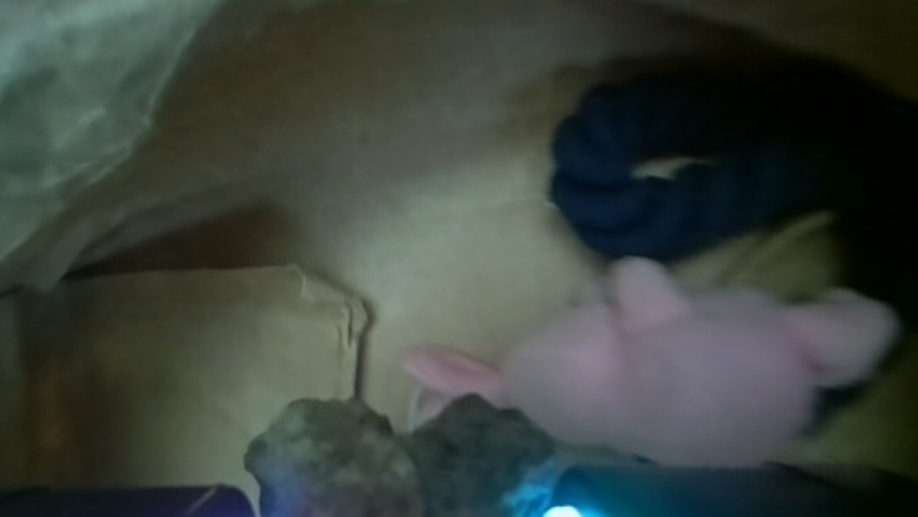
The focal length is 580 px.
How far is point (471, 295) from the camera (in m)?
0.16
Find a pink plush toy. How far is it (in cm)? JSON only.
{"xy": [660, 373], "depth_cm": 11.2}
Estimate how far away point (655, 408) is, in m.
0.11
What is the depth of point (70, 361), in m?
0.18
